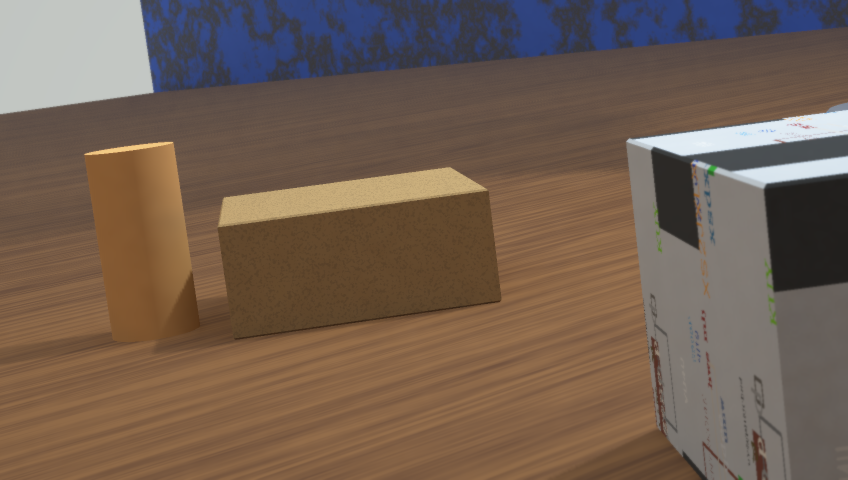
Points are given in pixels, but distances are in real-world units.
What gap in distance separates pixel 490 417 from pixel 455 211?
0.18 meters

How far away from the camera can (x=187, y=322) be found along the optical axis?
2.105 feet

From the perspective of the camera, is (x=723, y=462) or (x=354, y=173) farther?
(x=354, y=173)

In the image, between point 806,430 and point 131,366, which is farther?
point 131,366

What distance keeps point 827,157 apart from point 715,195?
23mm

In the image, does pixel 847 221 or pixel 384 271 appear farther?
pixel 384 271

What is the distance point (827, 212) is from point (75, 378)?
366 millimetres

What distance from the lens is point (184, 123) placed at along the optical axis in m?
2.68

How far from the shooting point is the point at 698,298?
0.34 m

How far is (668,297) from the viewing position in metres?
0.37

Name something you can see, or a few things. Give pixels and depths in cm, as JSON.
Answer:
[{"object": "box", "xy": [357, 251], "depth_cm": 61.2}]

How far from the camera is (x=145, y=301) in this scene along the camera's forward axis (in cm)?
63.2

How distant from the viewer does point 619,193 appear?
927 millimetres

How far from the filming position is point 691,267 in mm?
341

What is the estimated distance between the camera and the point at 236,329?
2.003ft

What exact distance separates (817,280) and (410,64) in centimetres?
425.5

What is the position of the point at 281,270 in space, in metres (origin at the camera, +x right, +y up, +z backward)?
(-0.056, -0.012, -0.610)

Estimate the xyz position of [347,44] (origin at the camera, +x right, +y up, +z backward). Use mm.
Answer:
(-232, 594, -4710)
